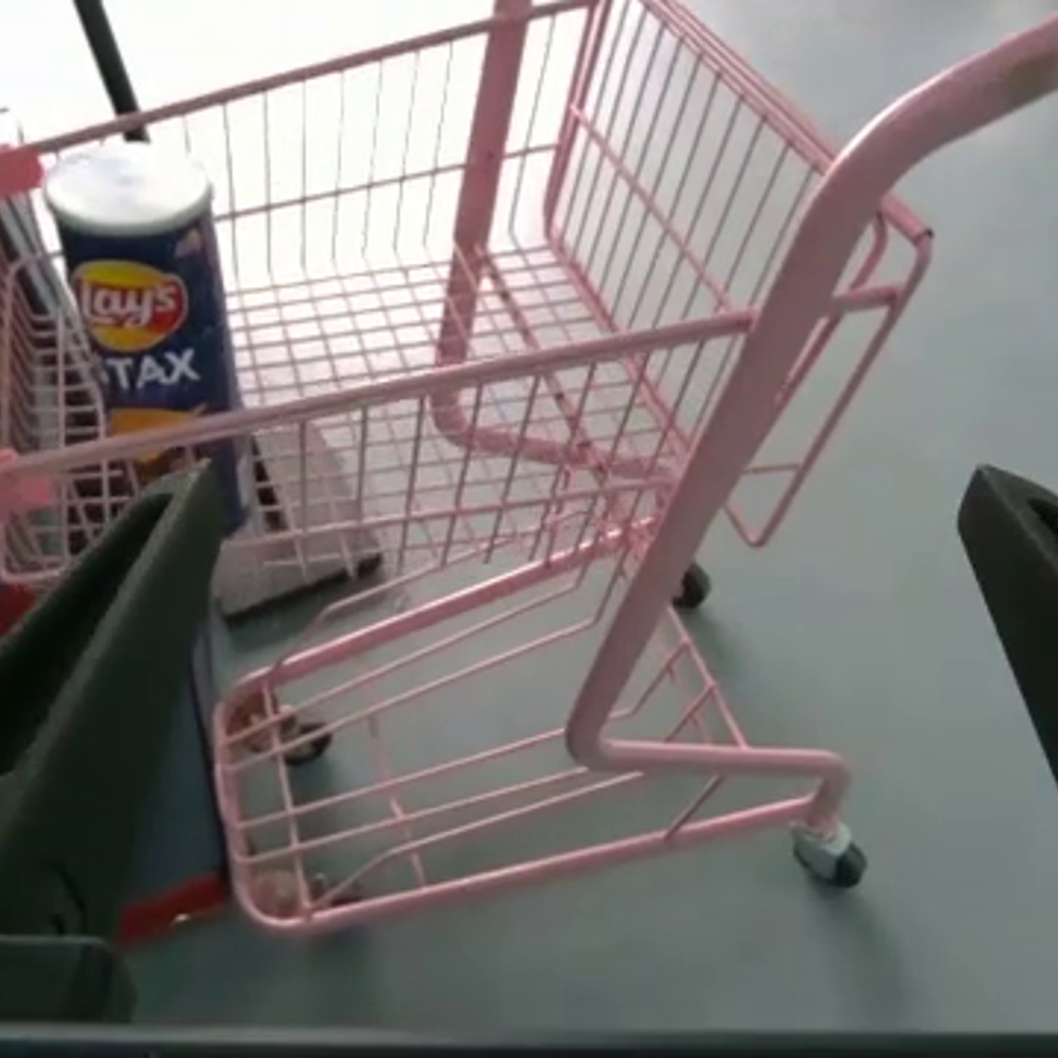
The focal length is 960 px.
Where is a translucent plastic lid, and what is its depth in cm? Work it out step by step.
Location: (127, 189)
Opposite edges: (45, 188), (210, 188)
Apparent size = 210 - 45 = 165 px
Actual size: about 6.5 cm
Distance from the camera = focal length * actual size / apparent size = 960 * 6.5 / 165 = 37.8 cm
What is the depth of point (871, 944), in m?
1.013
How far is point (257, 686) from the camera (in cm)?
103.9
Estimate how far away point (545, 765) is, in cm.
112.9
